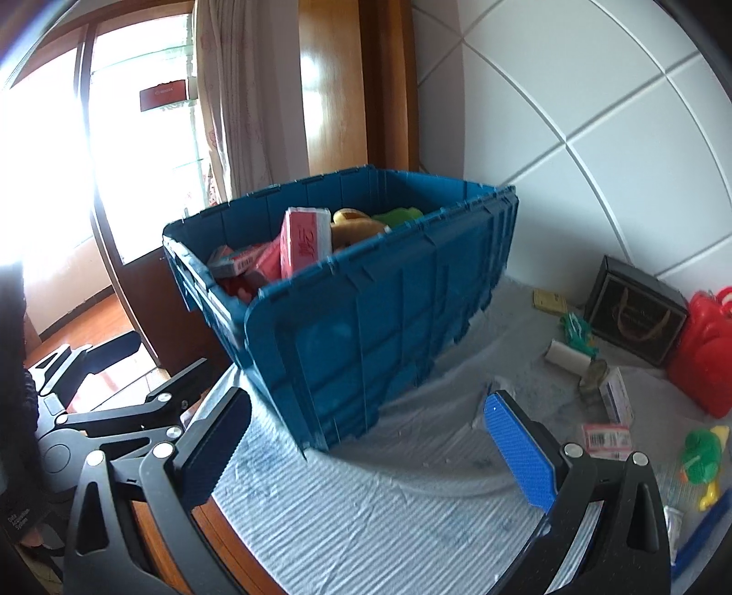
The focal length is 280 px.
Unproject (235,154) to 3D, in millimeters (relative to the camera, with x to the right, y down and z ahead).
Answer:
(-643, -763, 1130)

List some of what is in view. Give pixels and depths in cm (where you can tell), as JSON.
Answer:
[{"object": "small box", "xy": [618, 403]}, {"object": "yellow card", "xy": [549, 300], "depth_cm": 65.7}, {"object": "red bag", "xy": [704, 347]}, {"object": "black gift bag", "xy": [635, 311]}, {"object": "white roll", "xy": [567, 354], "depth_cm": 45.8}, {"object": "barcoded packet", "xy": [606, 435]}]

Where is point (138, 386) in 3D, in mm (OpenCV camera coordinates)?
(-1522, 514, 1379)

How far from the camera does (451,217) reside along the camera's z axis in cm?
31.5

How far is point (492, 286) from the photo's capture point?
506 mm

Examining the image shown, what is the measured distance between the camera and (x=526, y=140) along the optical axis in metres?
0.554

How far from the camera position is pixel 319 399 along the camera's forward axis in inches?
9.37

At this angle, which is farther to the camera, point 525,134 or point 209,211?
point 525,134

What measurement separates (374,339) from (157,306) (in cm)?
155.8

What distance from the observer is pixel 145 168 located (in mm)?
1062

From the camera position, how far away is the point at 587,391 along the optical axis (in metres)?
0.388

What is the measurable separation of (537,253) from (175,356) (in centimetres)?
191.5

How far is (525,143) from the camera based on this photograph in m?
0.559

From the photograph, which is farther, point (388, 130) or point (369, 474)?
point (388, 130)

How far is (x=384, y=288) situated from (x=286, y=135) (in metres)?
1.389

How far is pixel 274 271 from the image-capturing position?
13.67 inches

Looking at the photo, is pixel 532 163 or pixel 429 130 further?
pixel 429 130

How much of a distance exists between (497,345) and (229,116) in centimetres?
143.7
